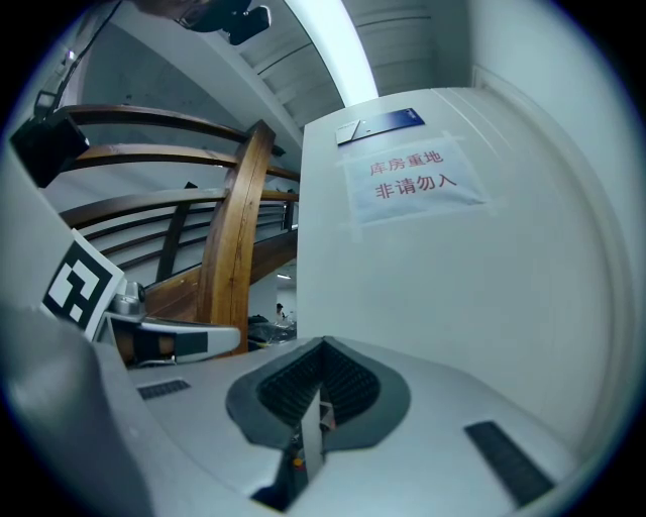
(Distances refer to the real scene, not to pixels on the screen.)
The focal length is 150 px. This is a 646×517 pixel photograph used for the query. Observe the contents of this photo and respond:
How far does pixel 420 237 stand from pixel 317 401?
0.40 metres

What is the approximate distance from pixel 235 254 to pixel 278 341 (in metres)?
0.62

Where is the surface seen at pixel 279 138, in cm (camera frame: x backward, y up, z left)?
(-89.3, 84.7, 32.3)

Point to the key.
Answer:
(324, 417)

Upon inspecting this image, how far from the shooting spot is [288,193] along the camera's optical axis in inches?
39.99

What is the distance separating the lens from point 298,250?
0.38 meters

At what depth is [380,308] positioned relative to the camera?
26.6cm

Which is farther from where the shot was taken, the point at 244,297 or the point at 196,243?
the point at 196,243

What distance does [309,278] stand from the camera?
0.35 metres

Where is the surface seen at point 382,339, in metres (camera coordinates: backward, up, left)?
(-0.250, -0.147, -0.104)

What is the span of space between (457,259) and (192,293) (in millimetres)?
792

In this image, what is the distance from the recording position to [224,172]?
186.1 centimetres

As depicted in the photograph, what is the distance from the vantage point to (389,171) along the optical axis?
0.33 metres

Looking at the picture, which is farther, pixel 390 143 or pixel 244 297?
pixel 244 297

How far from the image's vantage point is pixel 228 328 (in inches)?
5.41

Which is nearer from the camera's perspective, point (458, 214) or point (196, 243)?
point (458, 214)

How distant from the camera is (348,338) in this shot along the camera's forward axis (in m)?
0.28

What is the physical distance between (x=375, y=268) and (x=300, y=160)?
117.2 cm
